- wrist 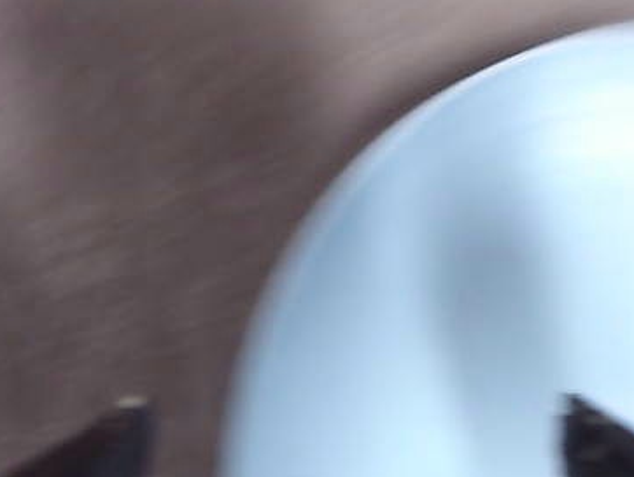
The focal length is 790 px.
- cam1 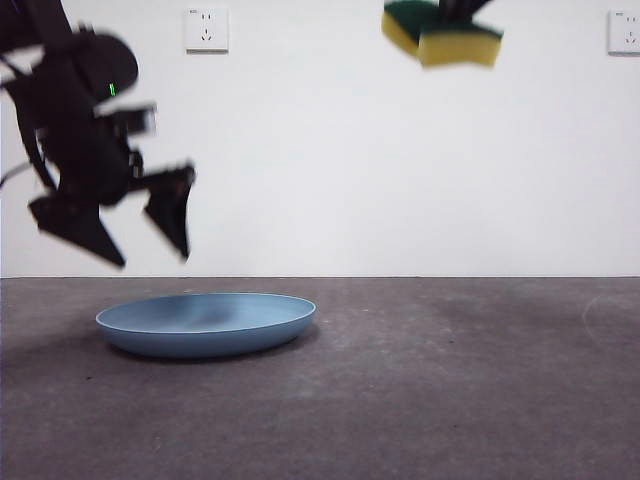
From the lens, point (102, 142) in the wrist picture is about 21 cm away.
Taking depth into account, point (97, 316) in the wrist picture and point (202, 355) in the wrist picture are 3 cm apart.
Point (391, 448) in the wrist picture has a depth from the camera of 20 cm.
